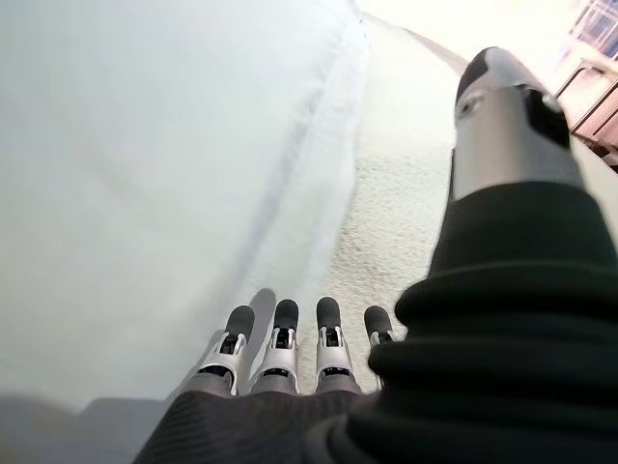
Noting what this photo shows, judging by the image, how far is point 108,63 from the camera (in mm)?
180

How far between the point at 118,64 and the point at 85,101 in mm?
33

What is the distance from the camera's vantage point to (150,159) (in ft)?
0.574

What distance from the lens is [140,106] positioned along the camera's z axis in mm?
179

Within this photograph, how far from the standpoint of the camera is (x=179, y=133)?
183mm

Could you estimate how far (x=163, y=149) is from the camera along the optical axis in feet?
0.585

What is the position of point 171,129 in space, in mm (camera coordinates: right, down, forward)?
(-86, -66, 182)

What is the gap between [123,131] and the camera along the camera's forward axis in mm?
173

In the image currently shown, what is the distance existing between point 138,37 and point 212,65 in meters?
0.048

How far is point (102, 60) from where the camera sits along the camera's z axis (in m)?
0.179

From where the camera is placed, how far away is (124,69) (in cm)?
18.2

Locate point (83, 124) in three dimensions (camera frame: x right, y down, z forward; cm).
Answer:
(-12.9, -6.4, 16.6)

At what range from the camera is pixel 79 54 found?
0.175 m

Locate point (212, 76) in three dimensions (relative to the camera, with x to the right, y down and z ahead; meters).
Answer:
(-0.066, -0.108, 0.199)
